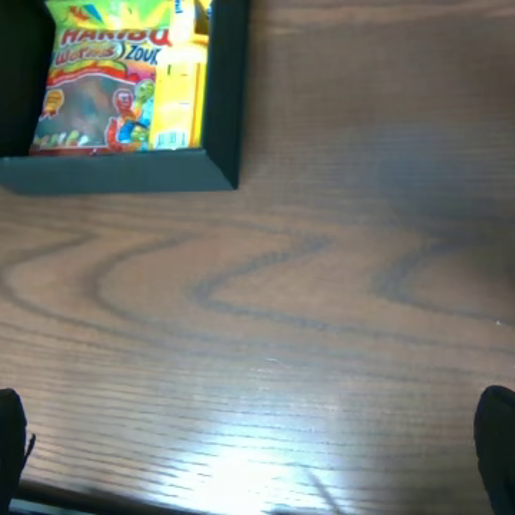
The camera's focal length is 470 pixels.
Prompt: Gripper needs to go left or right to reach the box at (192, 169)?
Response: I'm going with left.

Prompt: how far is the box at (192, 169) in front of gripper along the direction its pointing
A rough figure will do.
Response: Something like 26 centimetres.

